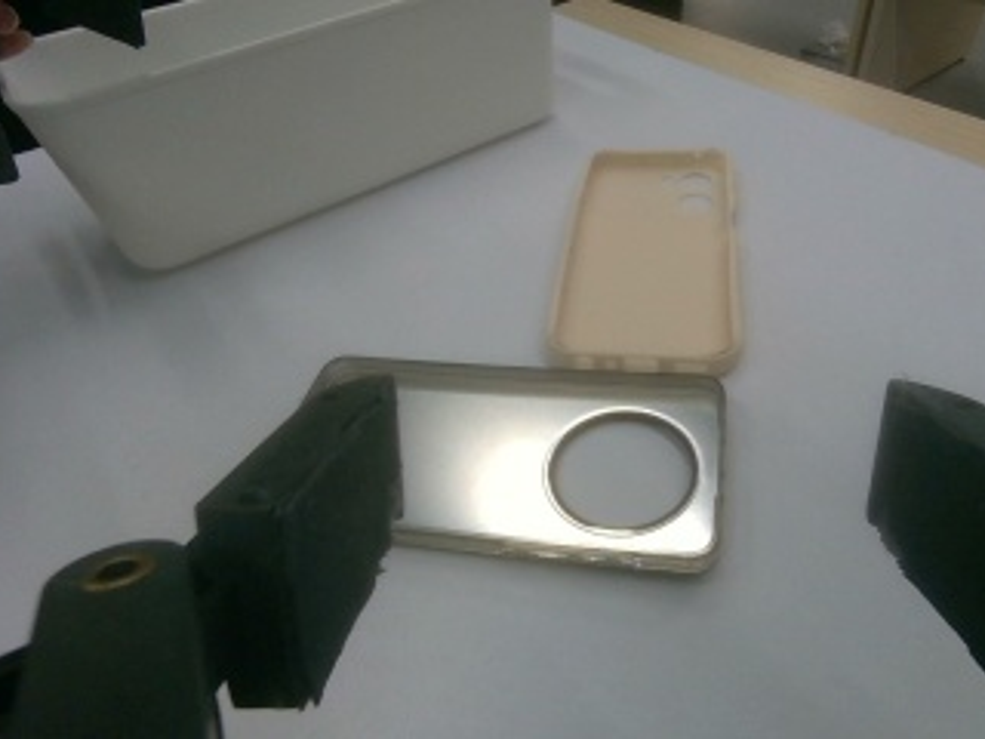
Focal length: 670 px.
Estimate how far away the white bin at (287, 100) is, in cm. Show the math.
Physical size ≈ 25.7 cm
Edge pixels: (58, 164), (548, 42)
Size in the image = √((548 − 58)² + (164 − 42)²) = 505 px
Distance from the camera = focal length × physical size / size in the image = 670 × 25.7 / 505 = 34.1 cm
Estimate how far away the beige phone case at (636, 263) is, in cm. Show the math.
Physical size ≈ 8.3 cm
Edge pixels: (564, 263), (737, 263)
Size in the image = 737 − 564 = 173 px
Distance from the camera = focal length × physical size / size in the image = 670 × 8.3 / 173 = 32.1 cm
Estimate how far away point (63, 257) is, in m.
0.36
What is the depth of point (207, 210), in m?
0.34
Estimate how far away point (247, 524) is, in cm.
6.3
